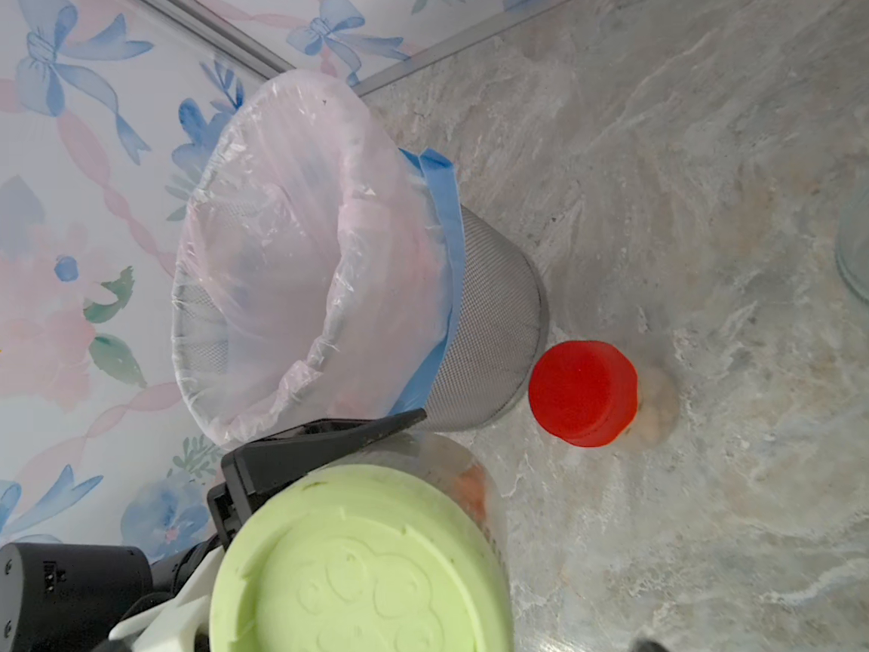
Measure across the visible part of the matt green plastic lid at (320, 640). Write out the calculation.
Actual span ≈ 7.9 cm
Opposite edges: (210, 640), (512, 640)
Apparent span = 512 − 210 = 302 px
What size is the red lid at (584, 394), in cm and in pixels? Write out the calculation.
Actual span ≈ 7.2 cm
Opposite edges: (529, 394), (637, 394)
Apparent span = 637 − 529 = 108 px
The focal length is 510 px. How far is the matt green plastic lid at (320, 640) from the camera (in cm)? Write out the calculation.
Distance from the camera = focal length × actual span ÷ apparent span = 510 × 7.9 ÷ 302 = 13.3 cm
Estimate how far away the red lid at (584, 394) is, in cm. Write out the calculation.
Distance from the camera = focal length × actual span ÷ apparent span = 510 × 7.2 ÷ 108 = 34.0 cm
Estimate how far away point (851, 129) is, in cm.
36.5
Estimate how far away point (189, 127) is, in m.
0.75
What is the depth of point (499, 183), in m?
0.58
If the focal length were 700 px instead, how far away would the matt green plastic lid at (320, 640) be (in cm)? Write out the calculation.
Distance from the camera = focal length × actual span ÷ apparent span = 700 × 7.9 ÷ 302 = 18.3 cm
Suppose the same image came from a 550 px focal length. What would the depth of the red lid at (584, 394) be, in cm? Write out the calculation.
Distance from the camera = focal length × actual span ÷ apparent span = 550 × 7.2 ÷ 108 = 36.7 cm
